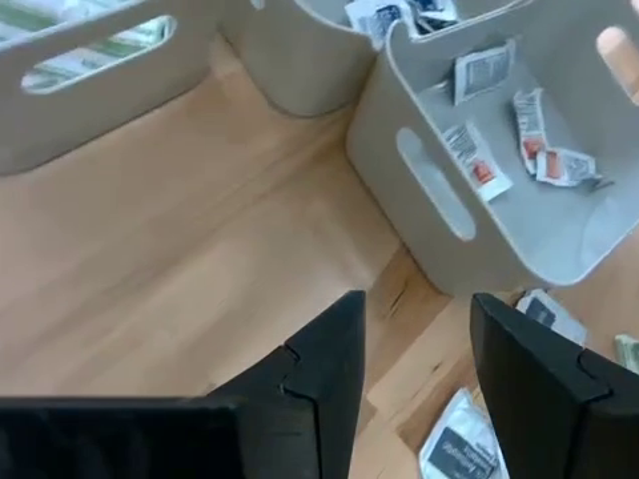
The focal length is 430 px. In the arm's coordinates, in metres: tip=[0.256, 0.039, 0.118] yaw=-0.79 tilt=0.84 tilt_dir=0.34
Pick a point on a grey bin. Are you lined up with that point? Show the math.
Grey bin: at (531, 238)
Going straight down, the gripper lands at: (297, 366)
Gap right in the picture ≈ 0.145 m
Gap up in the picture ≈ 0.086 m
Picture right, in the arm's axes = (cos(yaw), sin(yaw)) = (cos(-0.79), sin(-0.79)) = (0.704, -0.710)
Picture up, in the arm's axes = (-sin(yaw), cos(yaw)) = (0.710, 0.704)
Move = gap right · picture right + gap up · picture up = 0.145 · (0.704, -0.710) + 0.086 · (0.710, 0.704) = (0.163, -0.042) m
New position = tip + move = (0.256, 0.039) + (0.163, -0.042) = (0.419, -0.003) m
Distance to move = √(0.163² + (-0.042)²) = 0.168 m
Lined up (within 0.02 m)? 0.168 ≥ 0.02, so no
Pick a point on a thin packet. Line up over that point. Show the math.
Thin packet: at (463, 139)
Going straight down, the gripper lands at: (297, 366)
Gap right in the picture ≈ 0.095 m
Gap up in the picture ≈ 0.148 m
Picture right, in the arm's axes = (cos(yaw), sin(yaw)) = (cos(-0.79), sin(-0.79)) = (0.704, -0.710)
Picture up, in the arm's axes = (-sin(yaw), cos(yaw)) = (0.710, 0.704)
Move = gap right · picture right + gap up · picture up = 0.095 · (0.704, -0.710) + 0.148 · (0.710, 0.704) = (0.172, 0.037) m
New position = tip + move = (0.256, 0.039) + (0.172, 0.037) = (0.428, 0.076) m
Distance to move = √(0.172² + 0.037²) = 0.176 m
Lined up already (within 0.02 m)? 0.176 ≥ 0.02, so no
